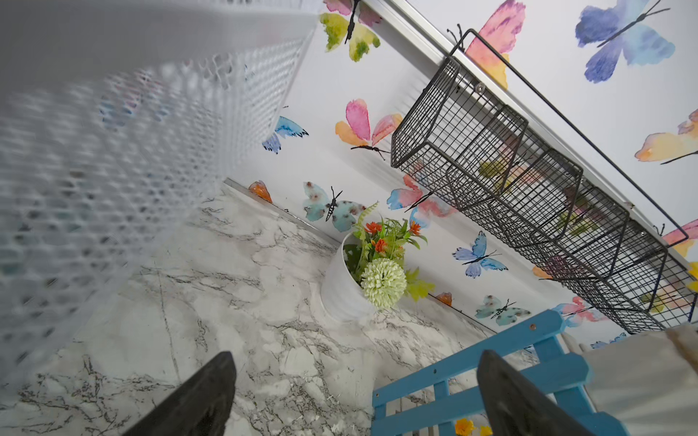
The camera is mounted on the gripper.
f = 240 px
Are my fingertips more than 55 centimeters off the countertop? No.
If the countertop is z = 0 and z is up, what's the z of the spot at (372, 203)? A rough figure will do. 12 centimeters.
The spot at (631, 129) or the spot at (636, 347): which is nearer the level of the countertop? The spot at (636, 347).
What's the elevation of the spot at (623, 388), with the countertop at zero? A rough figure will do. 31 centimeters.
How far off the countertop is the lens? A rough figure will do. 37 centimeters.
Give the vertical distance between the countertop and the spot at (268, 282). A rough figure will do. 0 centimeters.
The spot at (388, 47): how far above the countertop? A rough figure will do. 35 centimeters.
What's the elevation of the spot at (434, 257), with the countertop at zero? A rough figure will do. 9 centimeters.
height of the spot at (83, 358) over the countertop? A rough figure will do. 0 centimeters.
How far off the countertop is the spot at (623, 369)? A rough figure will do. 31 centimeters.
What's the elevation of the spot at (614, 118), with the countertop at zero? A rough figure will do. 47 centimeters.
